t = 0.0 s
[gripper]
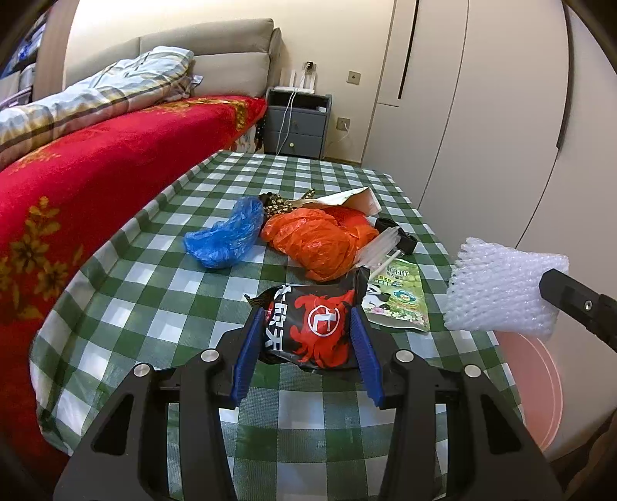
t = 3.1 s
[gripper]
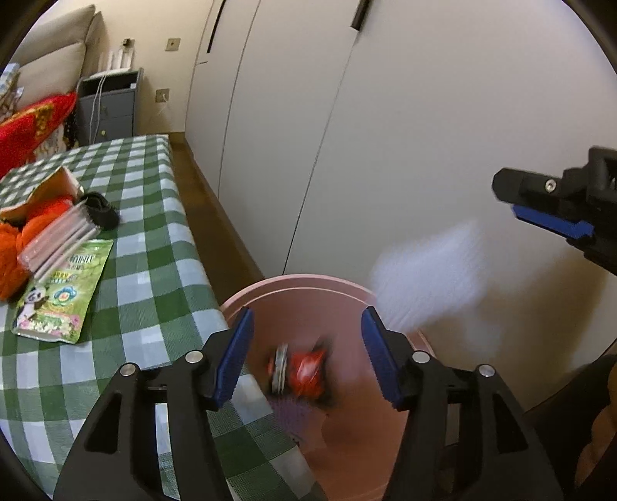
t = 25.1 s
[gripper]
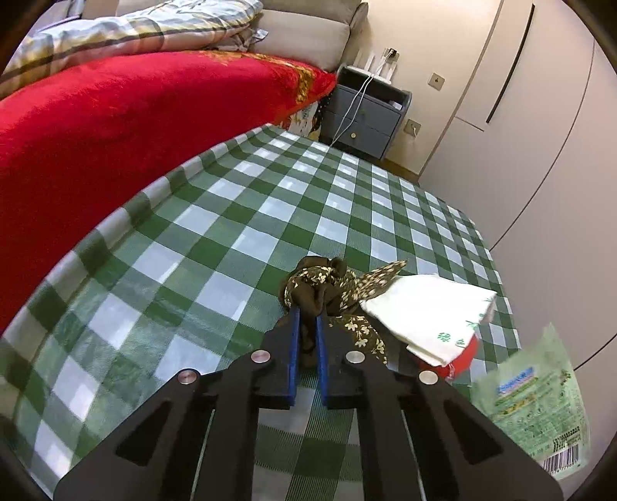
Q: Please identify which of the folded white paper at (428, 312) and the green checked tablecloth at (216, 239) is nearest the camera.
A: the folded white paper
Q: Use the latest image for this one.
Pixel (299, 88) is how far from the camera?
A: 546mm
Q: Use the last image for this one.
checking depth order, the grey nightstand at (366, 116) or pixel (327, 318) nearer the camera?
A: pixel (327, 318)
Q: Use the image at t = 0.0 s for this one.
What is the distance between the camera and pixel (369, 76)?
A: 1214mm
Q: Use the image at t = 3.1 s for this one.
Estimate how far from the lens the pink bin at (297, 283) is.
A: 272mm
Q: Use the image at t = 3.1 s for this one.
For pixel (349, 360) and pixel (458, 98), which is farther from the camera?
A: pixel (349, 360)
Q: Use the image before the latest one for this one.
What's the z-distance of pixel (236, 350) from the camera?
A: 85mm
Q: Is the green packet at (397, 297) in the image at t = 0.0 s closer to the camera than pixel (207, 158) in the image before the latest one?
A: yes
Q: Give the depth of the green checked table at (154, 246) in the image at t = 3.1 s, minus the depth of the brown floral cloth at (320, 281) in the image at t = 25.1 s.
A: 62mm
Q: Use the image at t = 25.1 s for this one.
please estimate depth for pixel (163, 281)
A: 144mm
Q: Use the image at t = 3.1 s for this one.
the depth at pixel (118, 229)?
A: 196mm
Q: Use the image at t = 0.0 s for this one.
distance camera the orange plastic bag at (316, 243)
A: 223mm
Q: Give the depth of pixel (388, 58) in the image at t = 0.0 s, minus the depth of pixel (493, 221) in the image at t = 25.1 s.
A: 482mm
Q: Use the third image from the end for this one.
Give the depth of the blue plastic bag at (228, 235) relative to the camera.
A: 249mm
